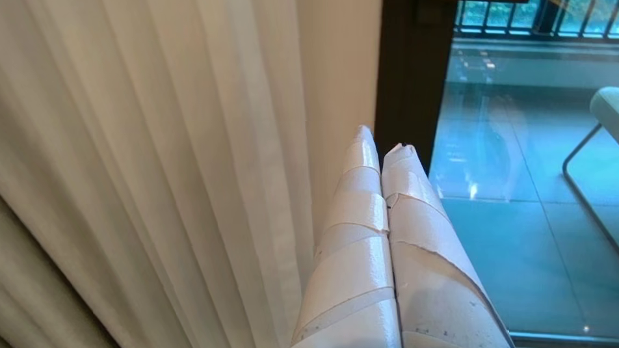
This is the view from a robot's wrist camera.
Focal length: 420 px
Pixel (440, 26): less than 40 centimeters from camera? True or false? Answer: False
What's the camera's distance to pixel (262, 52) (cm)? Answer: 48.0 centimeters
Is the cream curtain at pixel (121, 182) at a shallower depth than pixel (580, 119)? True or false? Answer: True
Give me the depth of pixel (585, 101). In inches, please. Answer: 29.1 inches
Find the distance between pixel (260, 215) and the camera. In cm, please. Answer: 58.9 centimeters
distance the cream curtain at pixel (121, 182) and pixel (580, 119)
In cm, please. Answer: 77.9 centimeters
